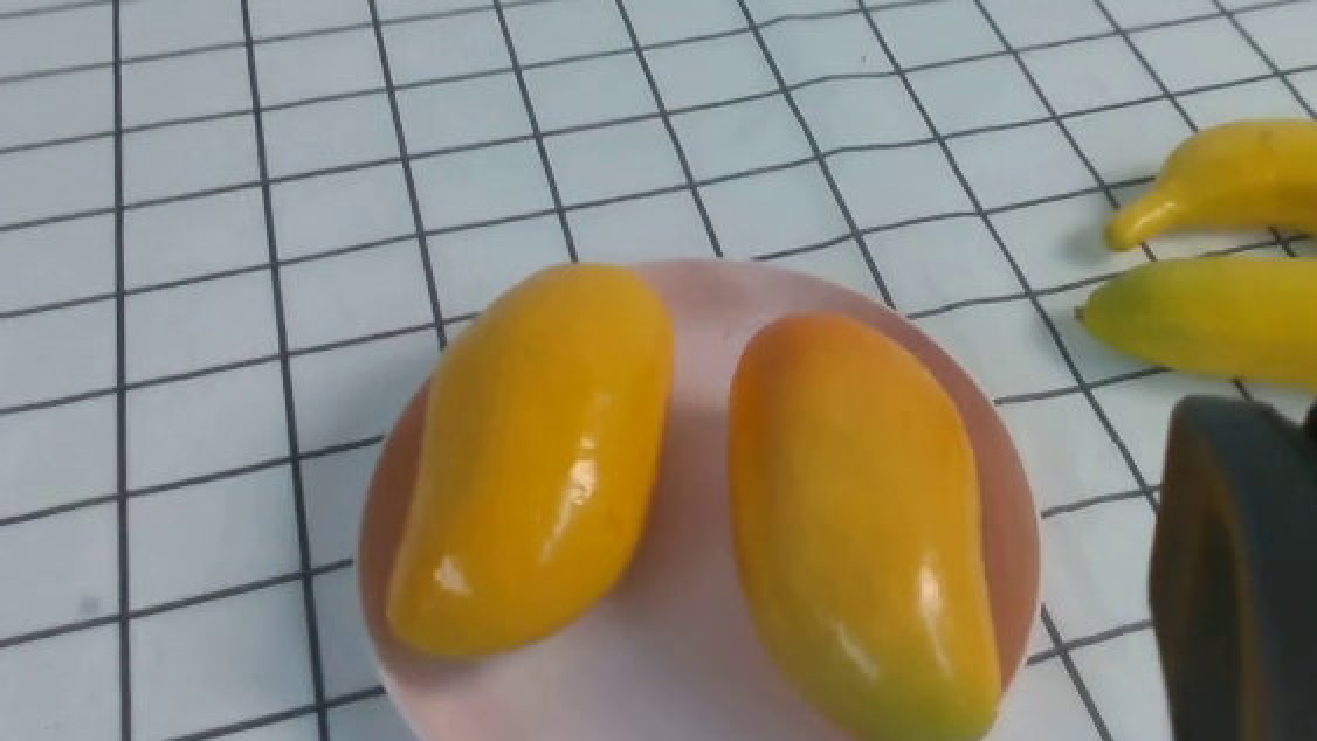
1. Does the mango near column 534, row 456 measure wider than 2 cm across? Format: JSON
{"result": true}
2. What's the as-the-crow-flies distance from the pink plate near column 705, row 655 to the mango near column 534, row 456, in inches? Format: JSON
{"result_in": 2.9}
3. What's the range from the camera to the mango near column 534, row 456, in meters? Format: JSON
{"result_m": 0.354}
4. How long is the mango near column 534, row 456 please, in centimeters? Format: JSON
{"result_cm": 10.7}
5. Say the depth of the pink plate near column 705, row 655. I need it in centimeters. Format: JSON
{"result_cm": 37.6}
